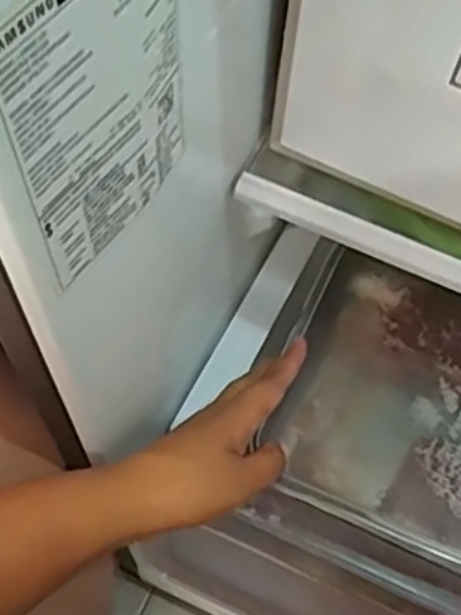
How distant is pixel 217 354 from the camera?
1.656 feet

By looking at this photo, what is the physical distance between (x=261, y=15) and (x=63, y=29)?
0.15m

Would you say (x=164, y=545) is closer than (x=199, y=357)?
No

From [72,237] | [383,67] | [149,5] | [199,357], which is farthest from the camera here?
[199,357]

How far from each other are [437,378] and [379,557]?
117 millimetres

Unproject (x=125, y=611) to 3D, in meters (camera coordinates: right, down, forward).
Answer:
(-0.114, 0.328, 0.747)

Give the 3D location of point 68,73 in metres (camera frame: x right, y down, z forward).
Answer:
(-0.045, -0.063, 0.219)

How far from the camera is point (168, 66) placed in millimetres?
267

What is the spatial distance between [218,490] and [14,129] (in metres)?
0.22

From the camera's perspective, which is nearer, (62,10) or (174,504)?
(62,10)

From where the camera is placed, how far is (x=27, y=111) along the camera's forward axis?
0.21 metres

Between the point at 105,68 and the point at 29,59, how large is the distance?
33 millimetres

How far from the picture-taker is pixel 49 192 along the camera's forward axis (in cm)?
23.9

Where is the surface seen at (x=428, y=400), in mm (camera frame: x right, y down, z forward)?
(121, 58, 447)

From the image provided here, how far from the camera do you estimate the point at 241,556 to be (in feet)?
2.12

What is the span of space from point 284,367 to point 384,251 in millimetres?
86

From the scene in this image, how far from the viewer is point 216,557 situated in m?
0.66

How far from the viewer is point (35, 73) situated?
0.21 m

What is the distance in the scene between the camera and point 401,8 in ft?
1.06

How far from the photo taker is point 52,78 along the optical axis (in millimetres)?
214

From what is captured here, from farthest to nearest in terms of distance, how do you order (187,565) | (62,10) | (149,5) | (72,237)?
(187,565)
(72,237)
(149,5)
(62,10)

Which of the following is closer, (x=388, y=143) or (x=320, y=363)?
(x=388, y=143)

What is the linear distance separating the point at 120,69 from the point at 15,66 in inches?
1.81
